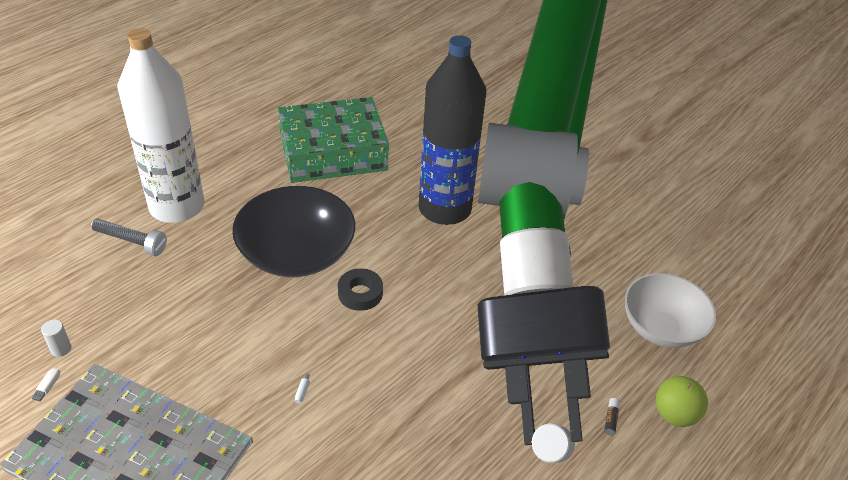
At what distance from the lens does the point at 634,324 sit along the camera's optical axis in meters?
1.16

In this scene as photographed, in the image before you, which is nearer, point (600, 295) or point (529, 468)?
point (600, 295)

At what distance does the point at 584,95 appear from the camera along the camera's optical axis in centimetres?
108.2

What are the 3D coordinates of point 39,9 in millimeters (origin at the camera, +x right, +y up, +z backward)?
(-798, 478, -1728)

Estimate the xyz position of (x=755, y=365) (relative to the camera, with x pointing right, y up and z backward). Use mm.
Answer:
(466, -176, -1170)

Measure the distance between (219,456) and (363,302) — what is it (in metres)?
0.30

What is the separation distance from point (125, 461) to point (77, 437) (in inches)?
2.87

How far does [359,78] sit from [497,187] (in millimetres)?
883

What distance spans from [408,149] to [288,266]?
342mm

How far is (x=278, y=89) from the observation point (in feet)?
5.16

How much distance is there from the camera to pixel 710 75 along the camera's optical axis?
1680 millimetres

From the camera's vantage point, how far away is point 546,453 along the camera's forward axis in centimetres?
73.0

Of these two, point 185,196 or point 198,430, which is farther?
point 185,196

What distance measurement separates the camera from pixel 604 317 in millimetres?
754

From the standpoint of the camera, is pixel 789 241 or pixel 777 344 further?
pixel 789 241

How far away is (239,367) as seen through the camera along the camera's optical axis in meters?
1.12

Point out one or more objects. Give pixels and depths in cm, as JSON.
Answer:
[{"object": "bottle", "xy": [451, 136], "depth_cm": 121.1}]

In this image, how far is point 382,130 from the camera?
4.602 feet
